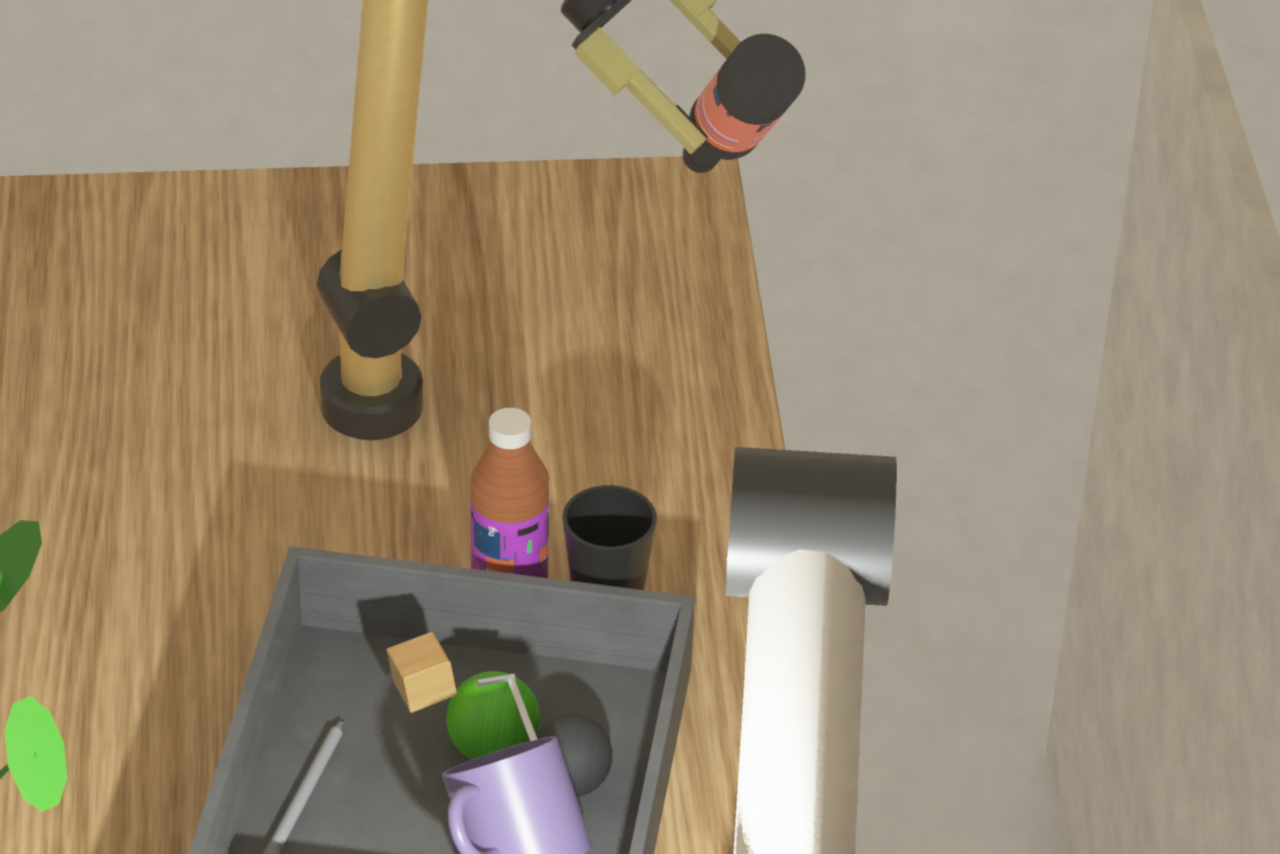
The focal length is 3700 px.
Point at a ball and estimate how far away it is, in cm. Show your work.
Position in the image: (581, 749)
Edge pixels: (558, 715), (603, 781)
Size in the image = sqrt((603 - 558)**2 + (781 - 715)**2) = 80 px
Real size ~ 5.6 cm
Distance from the camera = focal length * real size / size in the image = 3700 * 5.6 / 80 = 259.0 cm
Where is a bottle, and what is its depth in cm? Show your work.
Position in the image: (510, 501)
Edge pixels: (471, 493), (548, 493)
Size in the image = 548 - 471 = 77 px
Real size ~ 5.6 cm
Distance from the camera = focal length * real size / size in the image = 3700 * 5.6 / 77 = 269.1 cm
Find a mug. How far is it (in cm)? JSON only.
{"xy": [516, 803], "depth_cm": 246.6}
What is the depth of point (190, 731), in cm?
266.7
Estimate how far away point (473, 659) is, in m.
2.725
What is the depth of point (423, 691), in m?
2.607
